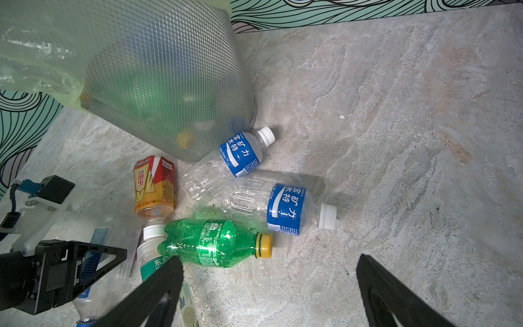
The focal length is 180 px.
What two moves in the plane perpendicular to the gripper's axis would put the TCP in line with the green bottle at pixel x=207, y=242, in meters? left: 0.078 meters and down: 0.113 meters
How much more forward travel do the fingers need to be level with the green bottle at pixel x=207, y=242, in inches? 4.4 inches
